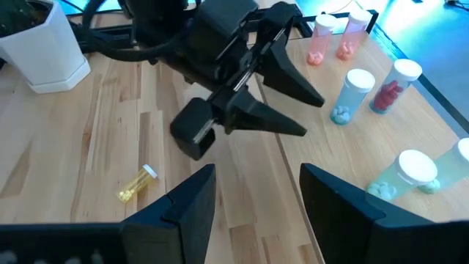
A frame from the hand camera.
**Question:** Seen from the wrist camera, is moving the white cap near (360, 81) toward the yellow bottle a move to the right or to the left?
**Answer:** left

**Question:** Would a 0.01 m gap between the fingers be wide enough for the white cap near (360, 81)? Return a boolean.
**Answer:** false

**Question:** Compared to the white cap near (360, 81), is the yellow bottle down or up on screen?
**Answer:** down

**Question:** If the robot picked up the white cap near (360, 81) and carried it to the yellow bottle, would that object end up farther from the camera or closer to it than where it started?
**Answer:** farther

